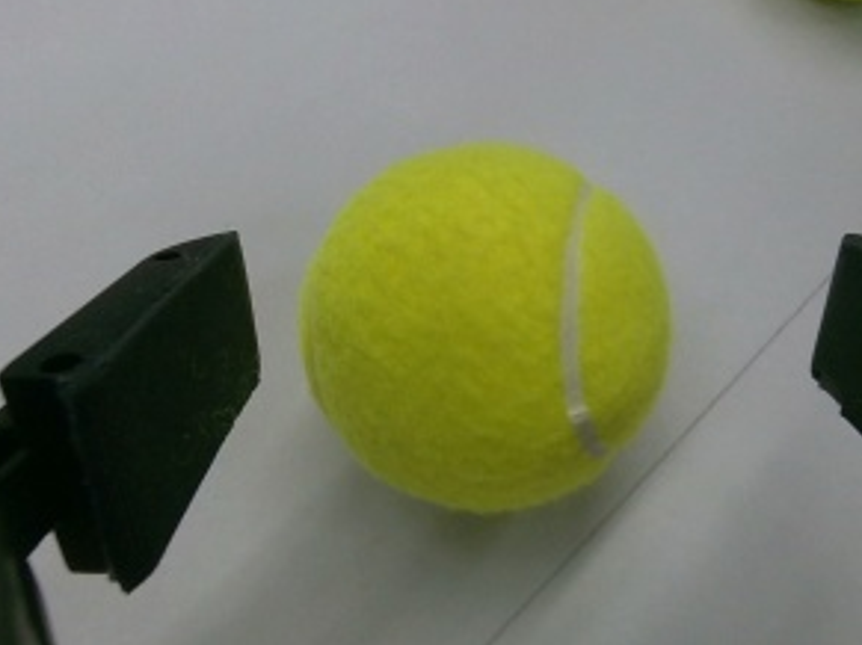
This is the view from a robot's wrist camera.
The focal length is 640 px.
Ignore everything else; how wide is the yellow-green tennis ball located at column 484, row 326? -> 59mm
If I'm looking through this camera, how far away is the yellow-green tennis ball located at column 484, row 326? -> 89mm
